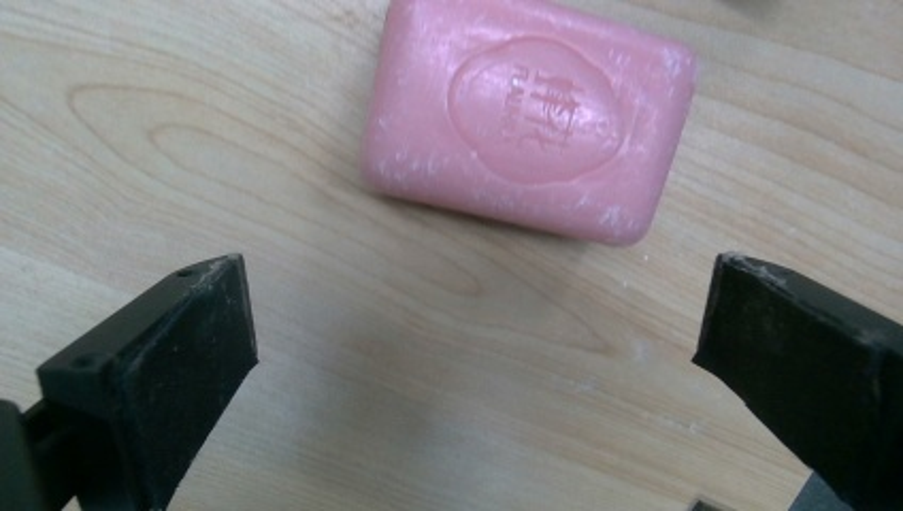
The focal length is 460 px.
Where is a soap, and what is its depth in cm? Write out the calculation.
Pixel: (529, 116)
Opposite edges: (376, 77), (675, 146)
Size in the image = sqrt((675 - 376)**2 + (146 - 77)**2) = 307 px
Real size ~ 7.2 cm
Depth = focal length * real size / size in the image = 460 * 7.2 / 307 = 10.8 cm
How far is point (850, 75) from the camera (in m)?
0.143
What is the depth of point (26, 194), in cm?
12.8
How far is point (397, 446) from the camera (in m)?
0.154
